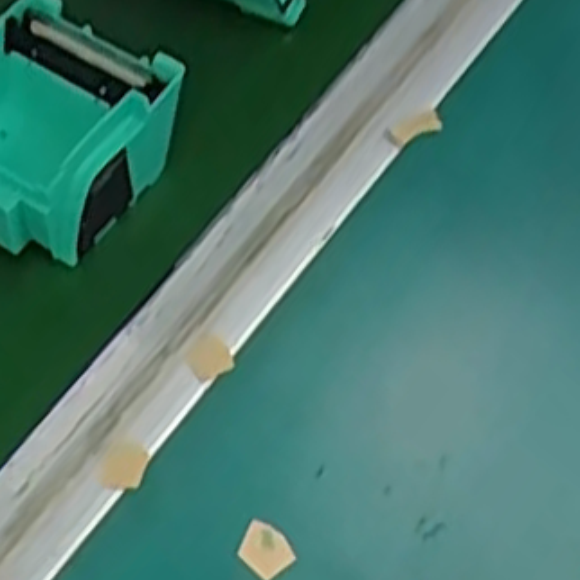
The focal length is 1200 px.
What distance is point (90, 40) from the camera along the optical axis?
0.438m

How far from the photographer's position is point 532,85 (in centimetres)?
46.8

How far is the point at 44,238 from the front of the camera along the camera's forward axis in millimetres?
425

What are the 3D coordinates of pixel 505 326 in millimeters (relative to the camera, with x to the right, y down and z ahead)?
(73, 13, 420)

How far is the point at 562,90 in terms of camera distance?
0.464 m

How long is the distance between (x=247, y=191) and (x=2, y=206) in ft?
0.300

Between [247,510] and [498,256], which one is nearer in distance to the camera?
[247,510]

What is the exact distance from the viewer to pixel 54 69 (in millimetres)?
442

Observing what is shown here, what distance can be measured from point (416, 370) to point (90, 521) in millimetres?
118

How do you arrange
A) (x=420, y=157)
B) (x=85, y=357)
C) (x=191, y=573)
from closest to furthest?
(x=191, y=573)
(x=85, y=357)
(x=420, y=157)

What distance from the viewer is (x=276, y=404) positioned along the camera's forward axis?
15.69 inches

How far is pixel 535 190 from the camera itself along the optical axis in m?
0.442

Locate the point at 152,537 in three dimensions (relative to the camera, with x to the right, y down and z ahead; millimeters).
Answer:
(-43, 78, 373)

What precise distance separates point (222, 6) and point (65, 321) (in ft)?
0.498

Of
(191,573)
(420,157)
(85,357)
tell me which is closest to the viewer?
(191,573)

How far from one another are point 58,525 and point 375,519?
0.100 metres

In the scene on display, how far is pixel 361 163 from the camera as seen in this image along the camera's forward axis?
44.7 cm

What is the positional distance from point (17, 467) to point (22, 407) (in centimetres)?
2.6

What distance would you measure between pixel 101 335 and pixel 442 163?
0.465 ft

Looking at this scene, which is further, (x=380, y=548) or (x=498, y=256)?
(x=498, y=256)

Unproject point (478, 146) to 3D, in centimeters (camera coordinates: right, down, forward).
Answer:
(6.9, -5.3, 45.6)

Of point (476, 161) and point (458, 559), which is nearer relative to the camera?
point (458, 559)

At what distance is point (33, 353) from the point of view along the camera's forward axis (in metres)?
0.409
